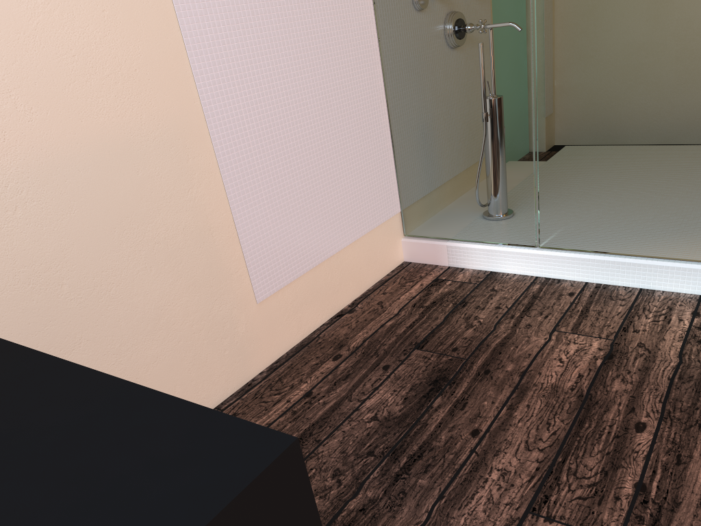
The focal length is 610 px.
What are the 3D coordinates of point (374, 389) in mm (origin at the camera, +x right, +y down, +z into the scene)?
(81, 351, 2084)

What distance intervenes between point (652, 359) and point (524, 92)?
112cm

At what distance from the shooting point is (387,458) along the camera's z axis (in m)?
1.77

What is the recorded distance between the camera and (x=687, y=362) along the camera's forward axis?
6.46ft

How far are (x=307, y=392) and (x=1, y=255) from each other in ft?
3.48

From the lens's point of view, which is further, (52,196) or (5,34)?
(52,196)

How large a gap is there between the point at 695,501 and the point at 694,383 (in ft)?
1.66

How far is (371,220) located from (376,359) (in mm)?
765

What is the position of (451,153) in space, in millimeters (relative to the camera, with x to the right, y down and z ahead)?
(445, -591, 2671)

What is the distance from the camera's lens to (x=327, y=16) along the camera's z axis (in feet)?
7.66

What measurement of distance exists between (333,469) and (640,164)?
1586 millimetres

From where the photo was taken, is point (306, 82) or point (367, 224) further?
point (367, 224)

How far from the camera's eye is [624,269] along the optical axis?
246cm

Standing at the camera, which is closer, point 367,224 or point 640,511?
point 640,511

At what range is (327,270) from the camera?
2.54m

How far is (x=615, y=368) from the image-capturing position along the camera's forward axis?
1998mm

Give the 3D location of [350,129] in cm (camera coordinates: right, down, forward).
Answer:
(0, -66, 254)

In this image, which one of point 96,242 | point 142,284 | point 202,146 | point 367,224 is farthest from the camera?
point 367,224

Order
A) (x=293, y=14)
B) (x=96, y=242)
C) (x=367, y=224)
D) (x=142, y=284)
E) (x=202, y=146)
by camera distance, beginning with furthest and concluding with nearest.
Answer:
(x=367, y=224) → (x=293, y=14) → (x=202, y=146) → (x=142, y=284) → (x=96, y=242)

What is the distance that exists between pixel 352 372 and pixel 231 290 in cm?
52

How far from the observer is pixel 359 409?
1.99 meters

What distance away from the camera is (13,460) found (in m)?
0.68

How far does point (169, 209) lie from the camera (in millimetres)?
1828
